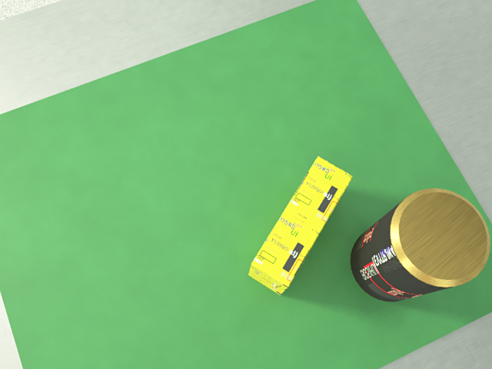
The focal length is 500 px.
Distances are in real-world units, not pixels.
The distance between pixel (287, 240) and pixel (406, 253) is 9.3 centimeters.
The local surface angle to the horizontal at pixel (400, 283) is 90°.
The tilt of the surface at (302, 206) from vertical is 90°.
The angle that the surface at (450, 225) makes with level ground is 0°.
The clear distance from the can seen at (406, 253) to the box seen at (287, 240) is 3.3 centimeters.
